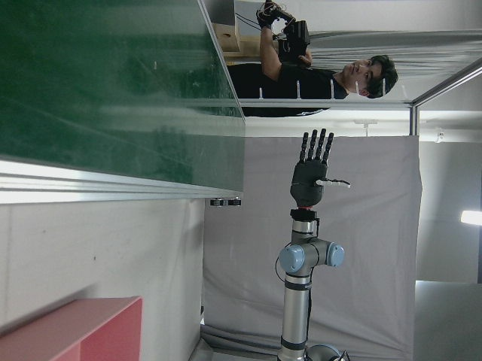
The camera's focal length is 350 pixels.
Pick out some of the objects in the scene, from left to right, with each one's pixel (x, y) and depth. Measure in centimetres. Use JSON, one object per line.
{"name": "pink box", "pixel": [88, 329], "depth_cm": 42.3}
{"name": "green board", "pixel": [139, 89], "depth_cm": 26.9}
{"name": "gray curtain", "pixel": [364, 307], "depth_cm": 150.7}
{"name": "gray curtain", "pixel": [416, 55], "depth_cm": 247.9}

